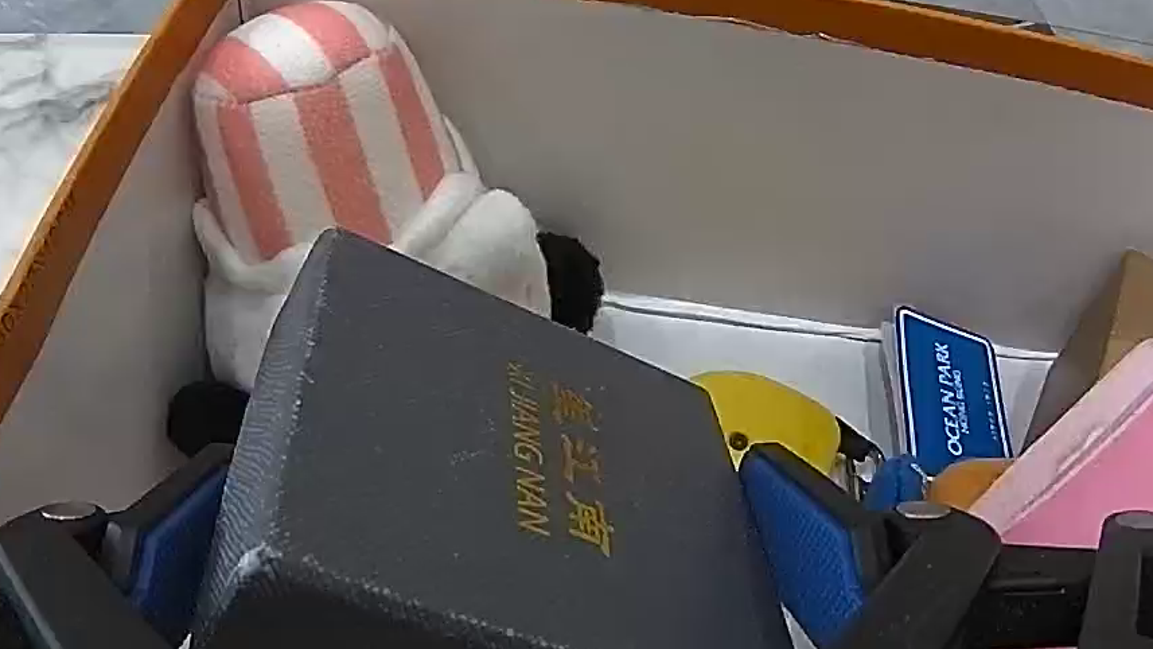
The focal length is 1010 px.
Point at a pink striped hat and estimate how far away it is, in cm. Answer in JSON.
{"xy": [320, 124], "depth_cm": 19.1}
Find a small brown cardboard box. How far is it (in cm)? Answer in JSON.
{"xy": [1150, 300], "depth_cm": 22.4}
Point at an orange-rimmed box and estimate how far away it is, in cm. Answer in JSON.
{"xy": [768, 160], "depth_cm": 23.8}
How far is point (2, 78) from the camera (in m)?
0.348
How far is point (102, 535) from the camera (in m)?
0.098
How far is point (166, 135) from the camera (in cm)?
19.5
